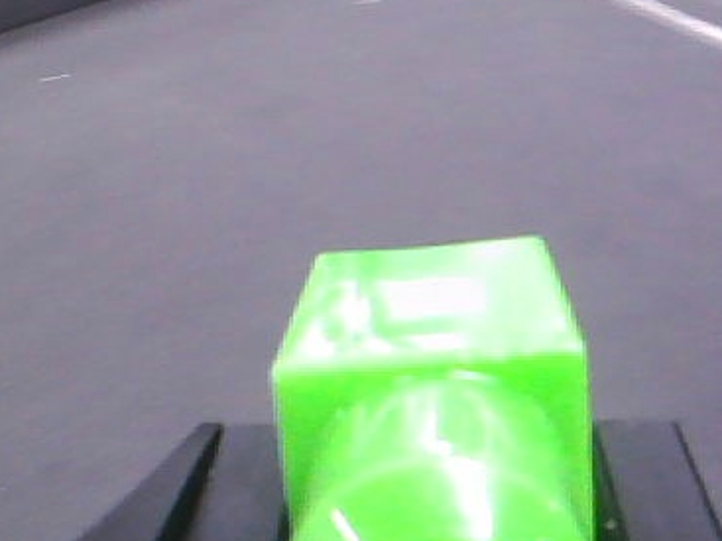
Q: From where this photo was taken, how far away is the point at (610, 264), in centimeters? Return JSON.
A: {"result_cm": 66.0}
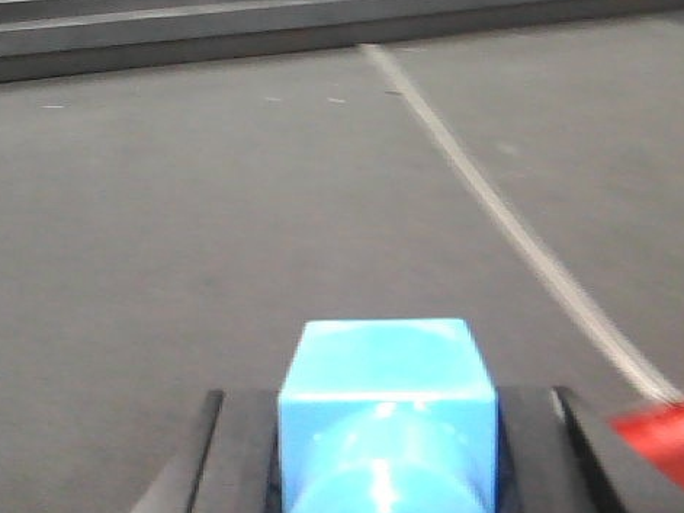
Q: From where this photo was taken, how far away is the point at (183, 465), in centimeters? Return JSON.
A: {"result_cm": 10.0}
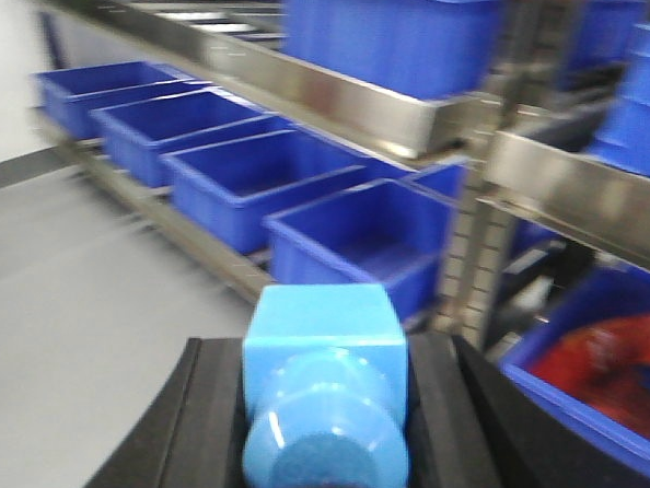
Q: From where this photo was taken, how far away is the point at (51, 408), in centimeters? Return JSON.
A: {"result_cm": 143.4}
